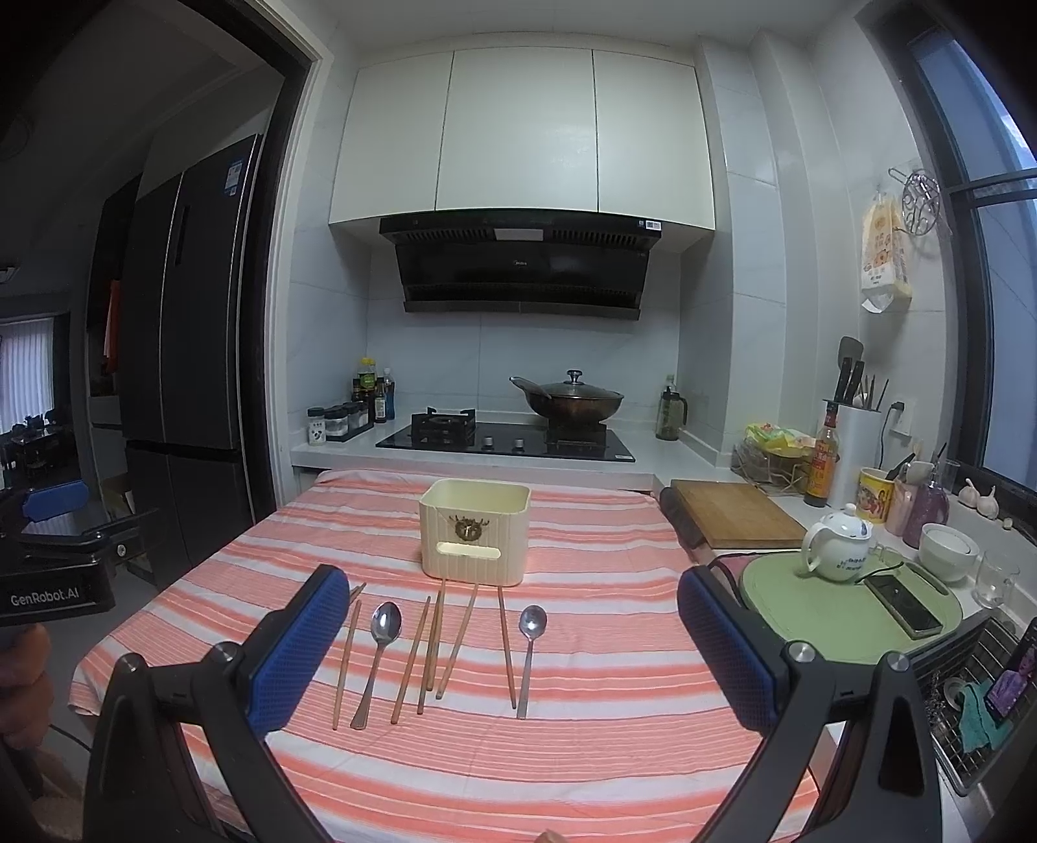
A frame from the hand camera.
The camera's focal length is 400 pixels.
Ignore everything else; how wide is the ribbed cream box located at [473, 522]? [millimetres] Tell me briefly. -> That'd be about 159 millimeters.
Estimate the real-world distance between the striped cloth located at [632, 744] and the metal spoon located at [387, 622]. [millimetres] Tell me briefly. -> 324 millimeters
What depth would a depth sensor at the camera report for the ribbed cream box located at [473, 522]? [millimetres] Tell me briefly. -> The camera is 558 millimeters from the ribbed cream box located at [473, 522].
